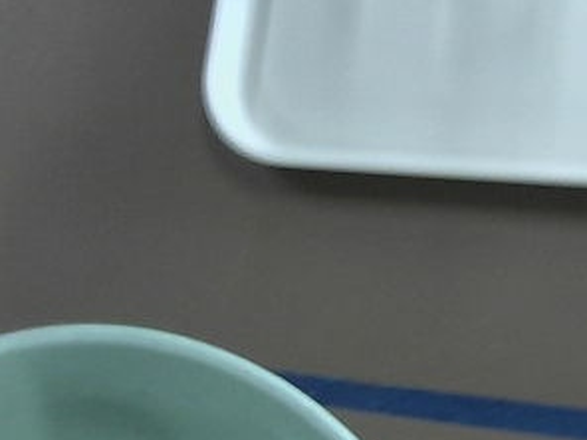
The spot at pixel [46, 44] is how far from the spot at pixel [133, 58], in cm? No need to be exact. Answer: 4 centimetres
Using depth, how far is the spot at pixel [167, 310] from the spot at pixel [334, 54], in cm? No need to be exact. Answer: I get 11 centimetres.
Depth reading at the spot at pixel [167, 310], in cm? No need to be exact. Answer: Roughly 33 centimetres.
